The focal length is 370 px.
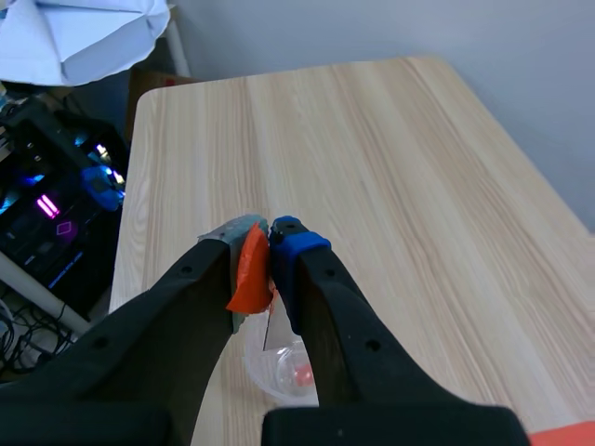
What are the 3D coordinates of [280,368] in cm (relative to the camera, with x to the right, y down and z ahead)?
(-2.4, 15.0, 36.9)

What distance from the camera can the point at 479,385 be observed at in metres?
0.358

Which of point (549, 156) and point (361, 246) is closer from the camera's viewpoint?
point (361, 246)

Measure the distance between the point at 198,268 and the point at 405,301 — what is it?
0.363 metres

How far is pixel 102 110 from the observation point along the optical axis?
114.3cm

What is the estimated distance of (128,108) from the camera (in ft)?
3.313

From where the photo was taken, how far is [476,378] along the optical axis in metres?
0.362

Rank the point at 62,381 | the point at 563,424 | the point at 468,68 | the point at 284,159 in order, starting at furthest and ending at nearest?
the point at 468,68, the point at 284,159, the point at 563,424, the point at 62,381

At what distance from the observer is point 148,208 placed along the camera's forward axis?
50.8cm

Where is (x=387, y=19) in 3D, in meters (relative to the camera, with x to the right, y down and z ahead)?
(0.164, -0.394, 0.705)

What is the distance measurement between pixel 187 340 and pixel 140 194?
49.6 centimetres

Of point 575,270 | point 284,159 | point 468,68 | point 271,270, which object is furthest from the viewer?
point 468,68

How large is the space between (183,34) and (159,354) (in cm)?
104.0

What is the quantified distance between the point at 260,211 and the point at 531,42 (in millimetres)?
567

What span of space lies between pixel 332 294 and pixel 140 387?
4.1 centimetres

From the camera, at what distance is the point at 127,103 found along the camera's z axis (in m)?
1.011

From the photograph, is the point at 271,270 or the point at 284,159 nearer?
the point at 271,270

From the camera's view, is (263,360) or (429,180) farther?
(429,180)

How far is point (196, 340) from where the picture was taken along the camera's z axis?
0.086 m

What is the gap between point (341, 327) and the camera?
71mm

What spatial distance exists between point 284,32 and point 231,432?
779 mm

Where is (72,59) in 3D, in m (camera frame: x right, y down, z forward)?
(-0.412, -0.290, 0.641)

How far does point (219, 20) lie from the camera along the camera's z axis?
2.810 ft
